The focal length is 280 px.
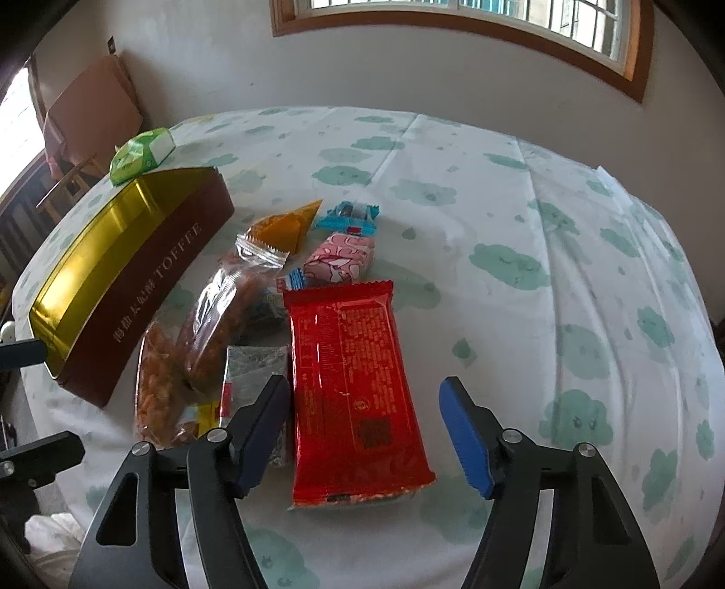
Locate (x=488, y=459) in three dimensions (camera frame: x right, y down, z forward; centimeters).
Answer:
(3.6, 4.4, 6.5)

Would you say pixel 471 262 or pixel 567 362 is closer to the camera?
pixel 567 362

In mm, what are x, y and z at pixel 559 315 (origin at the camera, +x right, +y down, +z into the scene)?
(147, 7, 173)

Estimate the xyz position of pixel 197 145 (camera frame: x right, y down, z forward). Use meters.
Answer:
(-0.318, -0.310, 0.399)

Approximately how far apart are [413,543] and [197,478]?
0.11 metres

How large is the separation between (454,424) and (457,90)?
114.2 centimetres

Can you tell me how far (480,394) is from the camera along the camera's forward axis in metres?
0.14

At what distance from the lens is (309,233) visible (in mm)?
224

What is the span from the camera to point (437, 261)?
0.20 metres

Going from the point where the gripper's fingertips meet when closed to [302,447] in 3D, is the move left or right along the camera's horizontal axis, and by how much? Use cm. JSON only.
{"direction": "left", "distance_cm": 2.7}

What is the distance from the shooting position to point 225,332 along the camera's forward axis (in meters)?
0.14

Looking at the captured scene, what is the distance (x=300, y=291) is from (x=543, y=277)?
18.8 centimetres

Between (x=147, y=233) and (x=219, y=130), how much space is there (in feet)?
1.11

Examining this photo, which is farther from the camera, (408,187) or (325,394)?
(408,187)

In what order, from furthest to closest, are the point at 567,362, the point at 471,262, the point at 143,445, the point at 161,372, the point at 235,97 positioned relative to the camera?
1. the point at 235,97
2. the point at 471,262
3. the point at 567,362
4. the point at 161,372
5. the point at 143,445

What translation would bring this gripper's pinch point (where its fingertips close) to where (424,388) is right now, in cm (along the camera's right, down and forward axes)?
(3.3, 0.9, 2.0)

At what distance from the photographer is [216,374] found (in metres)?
0.14

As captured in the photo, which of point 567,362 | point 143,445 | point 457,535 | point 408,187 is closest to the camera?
point 143,445

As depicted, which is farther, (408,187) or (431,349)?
(408,187)

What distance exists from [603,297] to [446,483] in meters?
0.21

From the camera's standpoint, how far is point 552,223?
23.4 cm

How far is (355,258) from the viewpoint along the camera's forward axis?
6.55 inches

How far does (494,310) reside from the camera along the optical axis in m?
0.18

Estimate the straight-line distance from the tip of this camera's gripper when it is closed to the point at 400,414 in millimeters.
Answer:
23

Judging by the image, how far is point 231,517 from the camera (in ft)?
0.14

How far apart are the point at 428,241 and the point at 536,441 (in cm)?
16.6

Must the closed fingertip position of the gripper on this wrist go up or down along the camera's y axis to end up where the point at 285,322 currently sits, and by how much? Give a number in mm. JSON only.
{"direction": "up", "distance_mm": 26}
